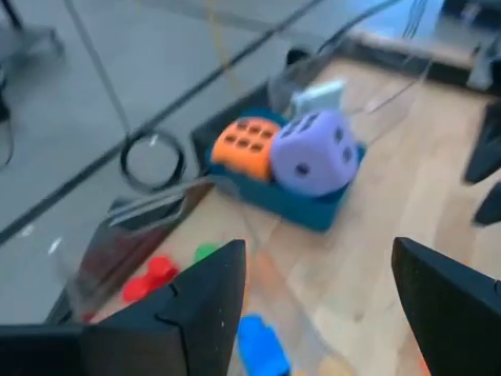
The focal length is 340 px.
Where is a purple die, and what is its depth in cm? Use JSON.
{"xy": [315, 150], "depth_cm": 36.8}
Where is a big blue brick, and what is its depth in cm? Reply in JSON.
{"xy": [260, 349], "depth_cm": 27.0}
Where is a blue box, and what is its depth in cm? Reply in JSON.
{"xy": [312, 212], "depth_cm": 40.4}
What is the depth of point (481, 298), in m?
0.066
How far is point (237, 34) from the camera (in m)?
2.767
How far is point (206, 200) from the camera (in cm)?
46.5
